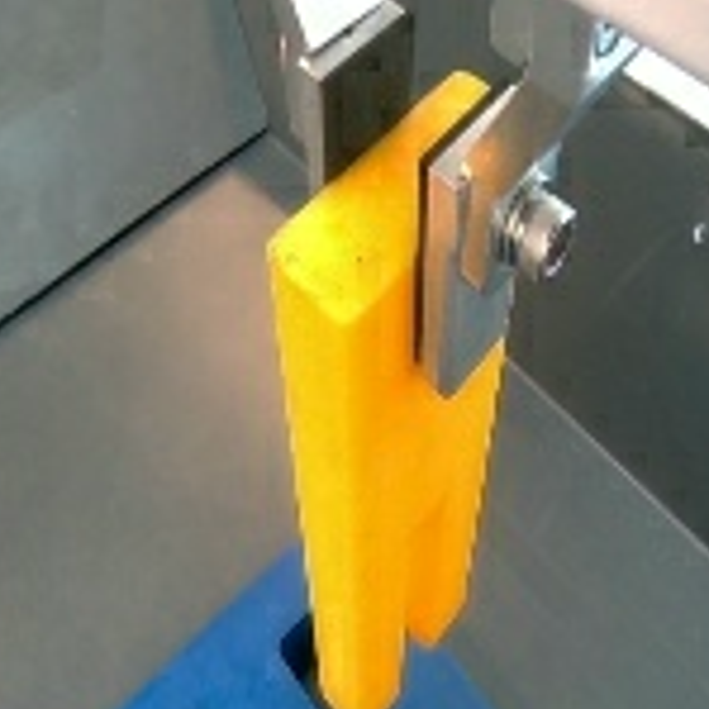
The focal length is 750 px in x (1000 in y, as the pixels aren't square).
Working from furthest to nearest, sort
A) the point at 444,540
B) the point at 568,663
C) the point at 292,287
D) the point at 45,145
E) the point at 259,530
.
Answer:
the point at 45,145
the point at 259,530
the point at 568,663
the point at 444,540
the point at 292,287

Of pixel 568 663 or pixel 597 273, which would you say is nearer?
pixel 568 663

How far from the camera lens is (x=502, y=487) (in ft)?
1.438

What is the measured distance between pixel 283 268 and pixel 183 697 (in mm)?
240

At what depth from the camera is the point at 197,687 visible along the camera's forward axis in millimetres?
327

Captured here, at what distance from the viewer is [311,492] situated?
0.166m

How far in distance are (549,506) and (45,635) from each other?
0.946 ft

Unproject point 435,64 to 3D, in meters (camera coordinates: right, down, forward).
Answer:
(0.049, -0.129, 0.458)

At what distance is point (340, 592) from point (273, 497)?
0.255m

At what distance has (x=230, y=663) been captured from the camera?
0.332 metres

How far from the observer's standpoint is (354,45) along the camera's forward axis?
0.130 metres

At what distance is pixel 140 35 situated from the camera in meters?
0.554

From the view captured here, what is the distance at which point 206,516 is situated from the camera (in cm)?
42.9

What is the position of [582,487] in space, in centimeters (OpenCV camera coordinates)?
(13.7, 6.0, 43.9)

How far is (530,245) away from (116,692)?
33.3 cm

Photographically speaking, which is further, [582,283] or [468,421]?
[582,283]

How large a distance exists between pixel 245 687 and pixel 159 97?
1.164ft

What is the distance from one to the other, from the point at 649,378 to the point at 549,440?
6.7cm

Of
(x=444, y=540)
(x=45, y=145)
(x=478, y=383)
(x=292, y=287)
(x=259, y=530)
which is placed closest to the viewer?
(x=292, y=287)

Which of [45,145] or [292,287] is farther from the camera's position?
[45,145]

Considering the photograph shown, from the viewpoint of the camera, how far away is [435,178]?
0.120 m

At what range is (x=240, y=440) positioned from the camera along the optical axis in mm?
455

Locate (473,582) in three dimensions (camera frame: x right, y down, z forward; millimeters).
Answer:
(67, 96, 408)
